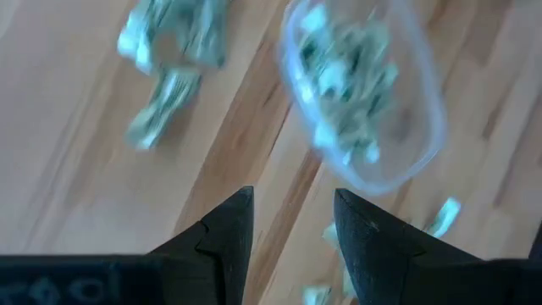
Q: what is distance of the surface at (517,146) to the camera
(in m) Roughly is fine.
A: 0.31 meters.
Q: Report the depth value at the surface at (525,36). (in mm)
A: 302 millimeters.
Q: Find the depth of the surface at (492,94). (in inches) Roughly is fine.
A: 12 inches.
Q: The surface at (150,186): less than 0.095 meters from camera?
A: Nope.
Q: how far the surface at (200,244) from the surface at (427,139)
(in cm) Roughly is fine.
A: 27 centimeters.
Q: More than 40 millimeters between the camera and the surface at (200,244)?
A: Yep.
